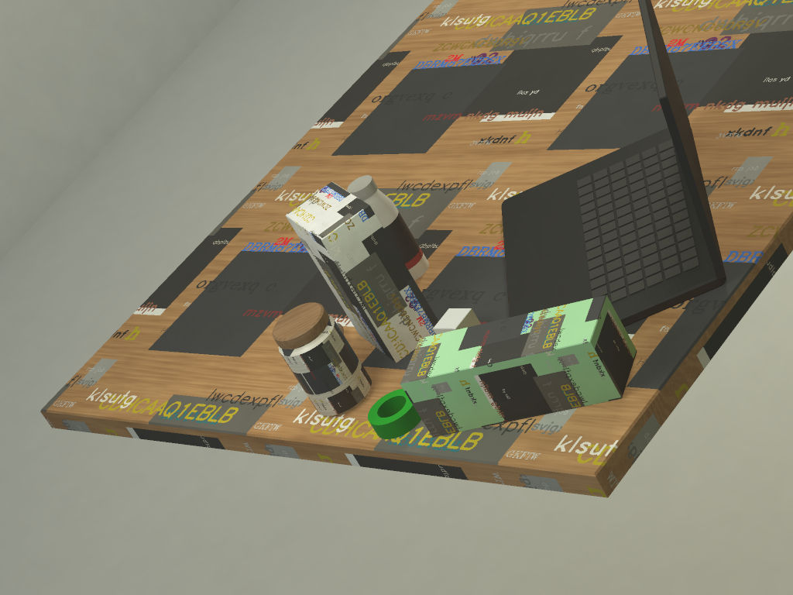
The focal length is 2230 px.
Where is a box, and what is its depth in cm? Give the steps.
Position in the image: (520, 367)
Opposite edges: (407, 394), (632, 342)
Span in pixels = √((632 - 407)² + (394 - 342)²) = 231 px
Physical span ≈ 22.0 cm
Distance = focal length × physical span / span in pixels = 2230 × 22.0 / 231 = 212.4 cm
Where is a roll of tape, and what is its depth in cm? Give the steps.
Position in the image: (393, 415)
Opposite edges: (373, 427), (411, 404)
Span in pixels = √((411 - 373)² + (427 - 404)²) = 44 px
Physical span ≈ 4.3 cm
Distance = focal length × physical span / span in pixels = 2230 × 4.3 / 44 = 217.9 cm
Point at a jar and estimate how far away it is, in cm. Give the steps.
Position in the image: (321, 359)
Opposite edges: (290, 310), (353, 408)
Span in pixels = √((353 - 290)² + (408 - 310)²) = 117 px
Physical span ≈ 11.8 cm
Distance = focal length × physical span / span in pixels = 2230 × 11.8 / 117 = 224.9 cm
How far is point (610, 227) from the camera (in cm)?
228.7
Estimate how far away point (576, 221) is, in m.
2.332
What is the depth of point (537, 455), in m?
2.049
